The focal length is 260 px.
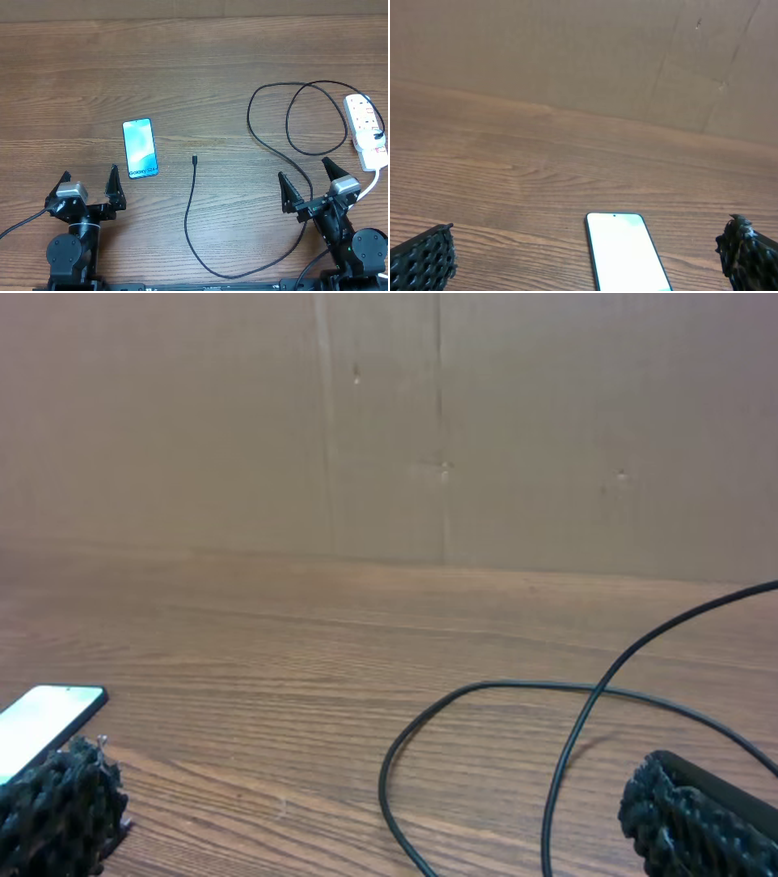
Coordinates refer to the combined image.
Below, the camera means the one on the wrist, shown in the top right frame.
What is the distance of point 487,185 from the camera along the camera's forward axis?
1.146 feet

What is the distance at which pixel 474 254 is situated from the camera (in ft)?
0.858

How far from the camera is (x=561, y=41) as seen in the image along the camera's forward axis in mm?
548

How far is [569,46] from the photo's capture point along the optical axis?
552 millimetres

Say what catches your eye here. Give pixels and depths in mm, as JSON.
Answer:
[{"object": "white screen", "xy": [624, 250], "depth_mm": 287}, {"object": "cardboard wall", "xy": [563, 56], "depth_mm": 562}]

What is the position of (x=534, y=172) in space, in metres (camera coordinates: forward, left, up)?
(0.391, 0.074, -0.040)

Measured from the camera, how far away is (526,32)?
1.772ft

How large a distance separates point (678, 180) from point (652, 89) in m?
0.238

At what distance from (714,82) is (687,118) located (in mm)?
97

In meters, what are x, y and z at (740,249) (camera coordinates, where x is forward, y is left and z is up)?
(0.083, -0.050, -0.033)

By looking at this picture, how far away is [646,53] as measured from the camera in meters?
0.558

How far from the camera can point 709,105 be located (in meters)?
0.608

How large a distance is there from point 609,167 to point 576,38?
0.286m

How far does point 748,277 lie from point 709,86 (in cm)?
58.1

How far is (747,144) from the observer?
0.623 metres

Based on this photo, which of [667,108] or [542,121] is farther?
[667,108]

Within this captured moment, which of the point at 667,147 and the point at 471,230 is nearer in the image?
the point at 471,230
